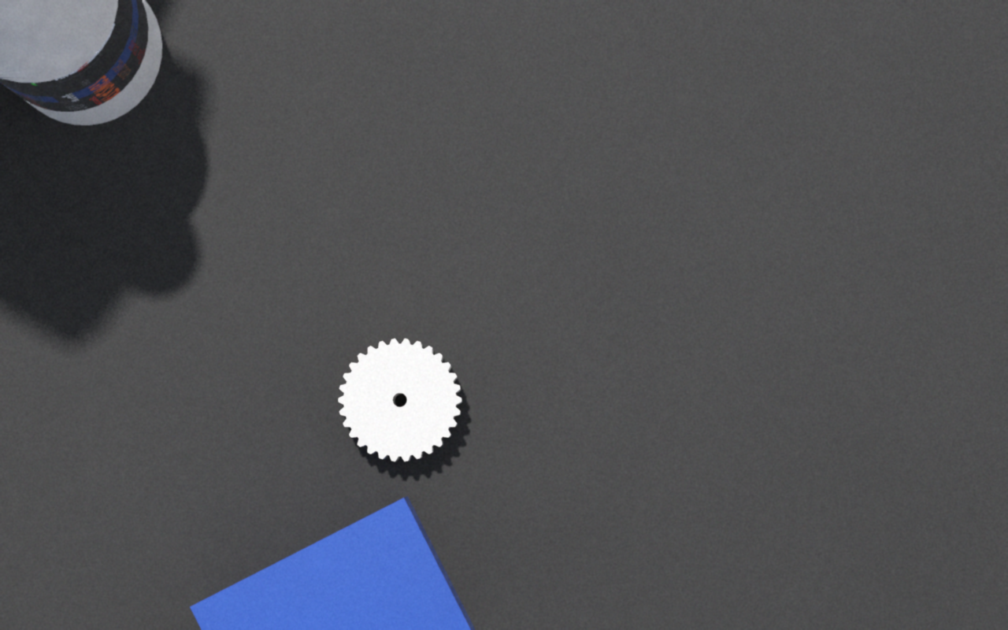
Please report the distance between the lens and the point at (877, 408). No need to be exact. approx. 0.99 m
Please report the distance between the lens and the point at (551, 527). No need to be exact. approx. 0.99 m
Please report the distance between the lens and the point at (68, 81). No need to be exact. approx. 0.89 m
